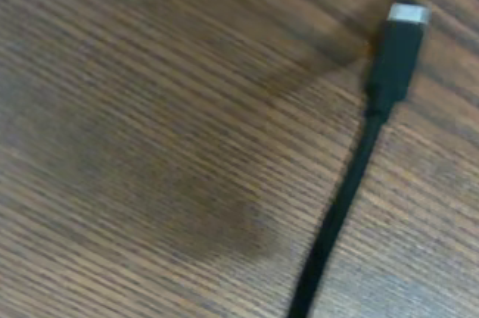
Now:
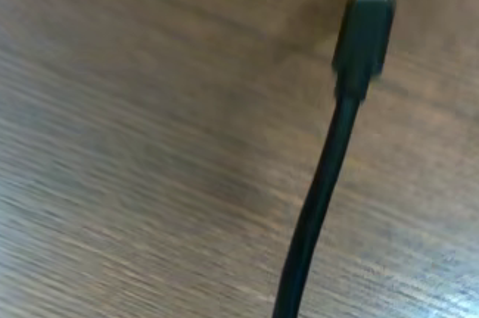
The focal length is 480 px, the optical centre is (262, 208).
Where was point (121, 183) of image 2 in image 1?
out of view
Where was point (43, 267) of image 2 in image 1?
out of view
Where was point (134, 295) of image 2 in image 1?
out of view
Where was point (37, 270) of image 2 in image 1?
out of view
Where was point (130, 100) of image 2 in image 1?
out of view
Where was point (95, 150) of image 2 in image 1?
out of view
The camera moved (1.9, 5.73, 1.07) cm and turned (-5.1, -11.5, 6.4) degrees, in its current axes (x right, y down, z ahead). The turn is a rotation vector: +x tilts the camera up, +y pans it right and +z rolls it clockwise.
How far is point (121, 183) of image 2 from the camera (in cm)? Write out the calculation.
Same point in image 1: out of view, so can't triangulate
Depth ≈ 13.1 cm
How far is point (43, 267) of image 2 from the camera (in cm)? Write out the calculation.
Same point in image 1: out of view, so can't triangulate
Depth ≈ 14.1 cm
